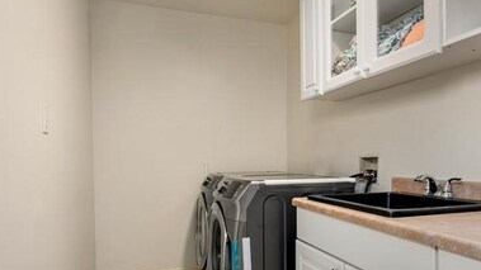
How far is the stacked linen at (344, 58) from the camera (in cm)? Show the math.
Endpoints: (355, 35), (333, 76)
Actual span ≈ 25.5 cm
Span in pixels = √((355 − 333)² + (76 − 35)²) = 47 px
Focal length ≈ 360 px
Depth = focal length × actual span / span in pixels = 360 × 25.5 / 47 = 195.3 cm
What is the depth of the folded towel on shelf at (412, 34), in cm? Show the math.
Endpoints: (422, 19), (403, 47)
Actual span ≈ 14.5 cm
Span in pixels = √((422 − 403)² + (47 − 19)²) = 34 px
Depth = focal length × actual span / span in pixels = 360 × 14.5 / 34 = 153.5 cm
